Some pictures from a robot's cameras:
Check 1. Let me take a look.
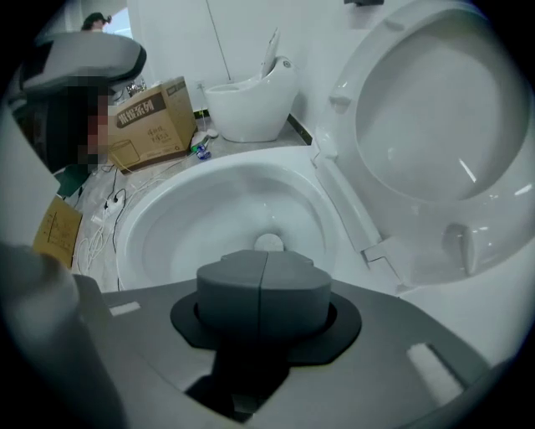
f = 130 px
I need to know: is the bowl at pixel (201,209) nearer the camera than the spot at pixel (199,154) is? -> Yes.
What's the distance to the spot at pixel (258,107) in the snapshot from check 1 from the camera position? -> 69.4 cm.
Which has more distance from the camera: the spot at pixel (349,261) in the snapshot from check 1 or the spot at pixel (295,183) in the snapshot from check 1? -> The spot at pixel (295,183) in the snapshot from check 1.
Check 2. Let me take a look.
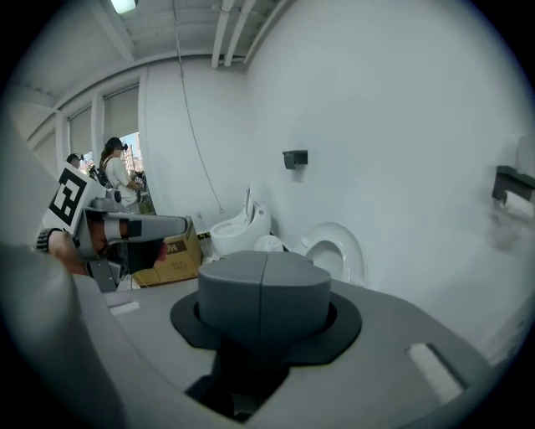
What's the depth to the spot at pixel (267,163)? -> 138.6 cm.
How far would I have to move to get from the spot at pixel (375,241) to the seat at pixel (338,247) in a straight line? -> 33.2 cm.
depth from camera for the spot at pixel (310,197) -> 90.9 cm.
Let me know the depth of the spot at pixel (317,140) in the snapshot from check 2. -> 69.5 cm.
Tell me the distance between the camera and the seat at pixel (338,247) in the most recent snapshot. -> 38.1 cm.
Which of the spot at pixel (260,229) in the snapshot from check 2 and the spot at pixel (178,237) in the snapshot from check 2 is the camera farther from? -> The spot at pixel (260,229) in the snapshot from check 2.
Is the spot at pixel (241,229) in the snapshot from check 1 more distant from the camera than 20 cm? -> Yes.
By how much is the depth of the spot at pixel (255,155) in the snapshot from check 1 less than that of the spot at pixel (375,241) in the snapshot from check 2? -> 23.9 cm.
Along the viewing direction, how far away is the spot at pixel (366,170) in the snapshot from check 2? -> 49.0 cm.
